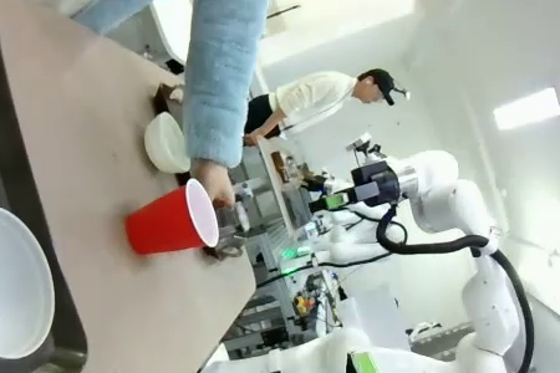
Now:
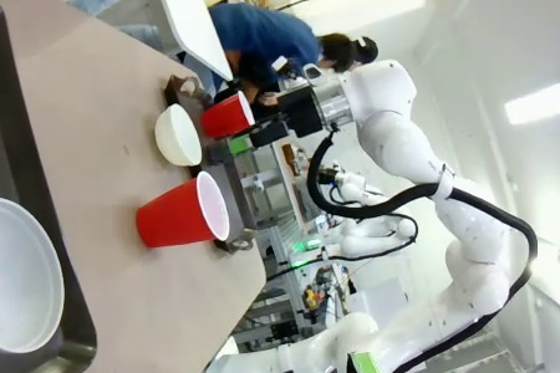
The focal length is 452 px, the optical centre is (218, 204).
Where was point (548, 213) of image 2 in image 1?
[537, 217]
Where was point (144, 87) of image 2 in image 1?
[134, 95]
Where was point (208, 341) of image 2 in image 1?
[199, 346]
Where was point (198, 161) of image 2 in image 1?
[187, 168]
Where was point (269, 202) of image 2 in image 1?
[259, 209]
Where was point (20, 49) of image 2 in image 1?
[11, 56]
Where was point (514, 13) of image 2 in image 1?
[503, 18]
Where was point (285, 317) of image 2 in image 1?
[275, 324]
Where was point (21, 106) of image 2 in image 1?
[12, 113]
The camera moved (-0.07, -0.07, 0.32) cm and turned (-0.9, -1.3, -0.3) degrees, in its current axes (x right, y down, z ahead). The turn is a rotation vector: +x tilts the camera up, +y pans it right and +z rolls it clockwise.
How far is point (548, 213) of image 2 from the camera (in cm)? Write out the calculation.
Same point in image 1: (537, 217)
Lens distortion: too large to triangulate
Estimated depth ≈ 273.3 cm
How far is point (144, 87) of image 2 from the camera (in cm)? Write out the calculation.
Same point in image 1: (134, 95)
Lens distortion: small
Corrected for the turn = (134, 95) rotated by (0.9, 1.3, 0.3) degrees = (145, 87)
Shift in x = 145 - 144 = 1 px, too small to triangulate
Estimated depth ≈ 80.4 cm
